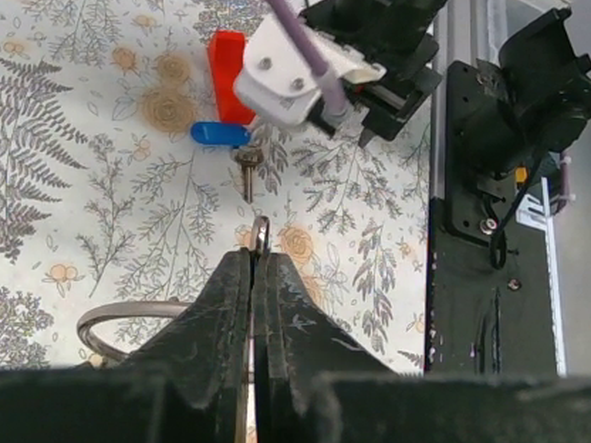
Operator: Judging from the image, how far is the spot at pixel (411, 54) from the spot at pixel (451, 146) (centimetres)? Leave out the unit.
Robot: 21.8
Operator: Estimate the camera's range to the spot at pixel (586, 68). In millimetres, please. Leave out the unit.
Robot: 438
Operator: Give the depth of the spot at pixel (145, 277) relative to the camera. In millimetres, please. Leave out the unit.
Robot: 406
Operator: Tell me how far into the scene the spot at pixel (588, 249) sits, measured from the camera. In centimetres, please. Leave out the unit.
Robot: 59.1
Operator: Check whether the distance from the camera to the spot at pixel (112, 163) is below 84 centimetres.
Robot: yes
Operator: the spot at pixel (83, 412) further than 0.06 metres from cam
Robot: no
